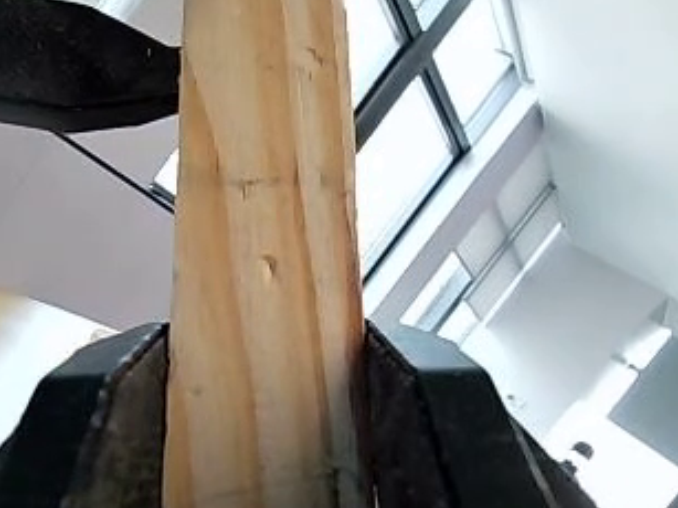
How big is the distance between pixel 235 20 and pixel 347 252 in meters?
0.046

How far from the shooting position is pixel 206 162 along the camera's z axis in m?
0.107

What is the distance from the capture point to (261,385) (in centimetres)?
9.2

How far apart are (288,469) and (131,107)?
101 millimetres

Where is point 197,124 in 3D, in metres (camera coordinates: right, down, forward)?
(-0.023, -0.021, 0.111)

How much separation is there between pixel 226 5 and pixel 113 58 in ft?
0.154

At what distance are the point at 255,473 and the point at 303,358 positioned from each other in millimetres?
18

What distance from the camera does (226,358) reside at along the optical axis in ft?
0.305

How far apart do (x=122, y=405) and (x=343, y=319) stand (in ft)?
0.132

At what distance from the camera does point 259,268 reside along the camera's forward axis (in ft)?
0.323

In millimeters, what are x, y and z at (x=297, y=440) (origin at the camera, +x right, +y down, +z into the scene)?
(-6, 26, 90)

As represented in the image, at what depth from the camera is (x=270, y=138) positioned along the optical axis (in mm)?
106

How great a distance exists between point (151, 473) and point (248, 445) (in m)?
0.016

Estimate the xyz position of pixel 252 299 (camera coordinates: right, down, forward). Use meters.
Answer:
(-0.013, 0.007, 0.097)

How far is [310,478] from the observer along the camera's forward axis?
0.293ft

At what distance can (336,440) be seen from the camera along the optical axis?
3.62 inches

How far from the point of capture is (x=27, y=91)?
5.82 inches

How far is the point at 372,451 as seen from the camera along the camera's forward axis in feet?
0.299
